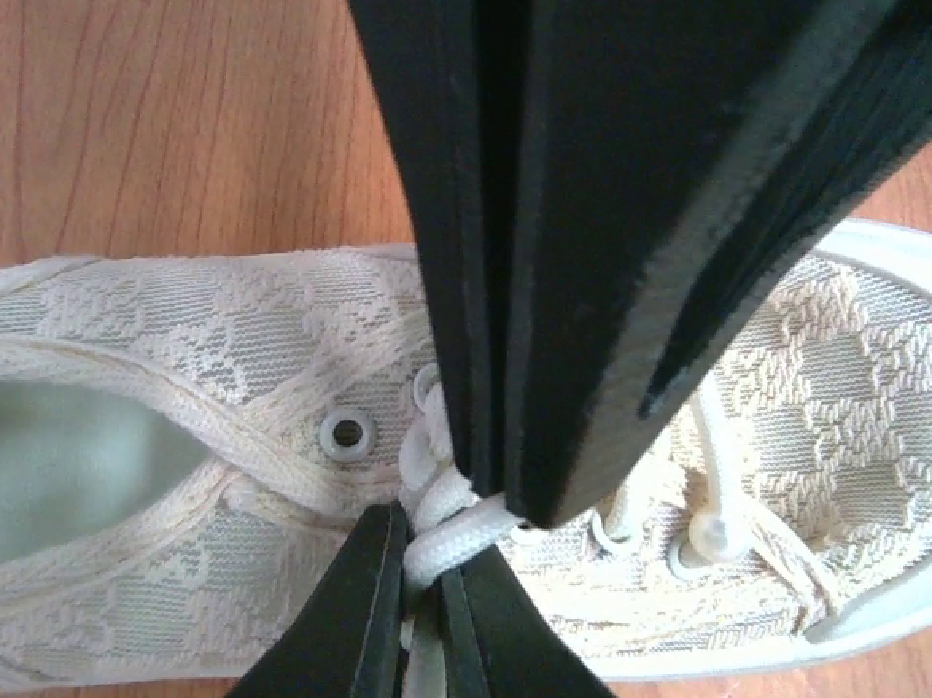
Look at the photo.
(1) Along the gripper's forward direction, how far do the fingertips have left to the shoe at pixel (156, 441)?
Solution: 8 mm
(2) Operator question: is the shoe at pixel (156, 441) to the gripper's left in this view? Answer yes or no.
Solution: yes
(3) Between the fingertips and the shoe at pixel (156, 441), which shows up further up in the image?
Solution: the shoe at pixel (156, 441)
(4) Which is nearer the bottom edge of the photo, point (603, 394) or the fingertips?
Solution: the fingertips
